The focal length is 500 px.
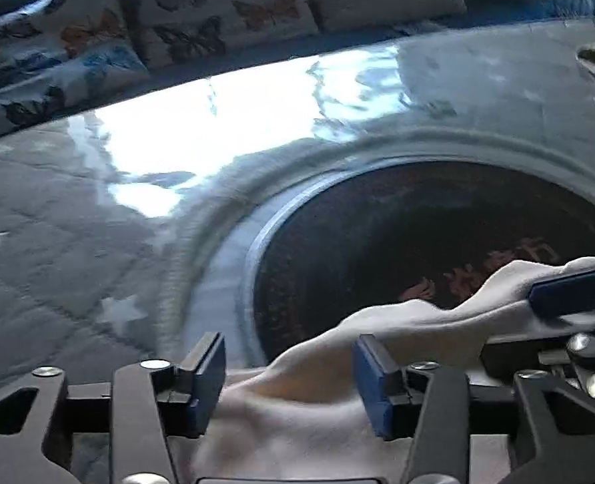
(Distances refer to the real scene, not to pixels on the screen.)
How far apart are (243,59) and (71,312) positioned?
1.39 m

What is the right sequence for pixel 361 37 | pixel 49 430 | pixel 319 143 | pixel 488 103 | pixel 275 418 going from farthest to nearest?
pixel 361 37 > pixel 488 103 > pixel 319 143 > pixel 275 418 > pixel 49 430

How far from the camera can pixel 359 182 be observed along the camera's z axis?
1.057 feet

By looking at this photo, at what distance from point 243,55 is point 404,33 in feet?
1.89

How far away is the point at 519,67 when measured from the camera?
0.46m

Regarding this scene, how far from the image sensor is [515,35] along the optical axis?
55.0 cm

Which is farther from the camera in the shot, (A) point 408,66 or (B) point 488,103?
(A) point 408,66

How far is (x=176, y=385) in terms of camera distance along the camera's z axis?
4.17 inches

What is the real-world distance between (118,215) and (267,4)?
1494 mm

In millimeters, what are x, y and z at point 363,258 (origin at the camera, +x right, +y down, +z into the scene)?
(36, 9, 269)

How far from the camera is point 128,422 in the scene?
80 mm

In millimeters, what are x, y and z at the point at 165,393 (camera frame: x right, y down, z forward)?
(-28, 33, 102)

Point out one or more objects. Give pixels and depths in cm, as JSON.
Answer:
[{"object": "cream garment", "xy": [420, 323], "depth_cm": 18.7}]

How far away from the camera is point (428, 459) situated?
2.68 inches

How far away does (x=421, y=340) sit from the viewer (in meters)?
0.17

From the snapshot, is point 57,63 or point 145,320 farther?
point 57,63

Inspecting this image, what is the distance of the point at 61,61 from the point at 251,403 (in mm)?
1531

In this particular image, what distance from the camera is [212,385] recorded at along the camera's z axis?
11.6cm
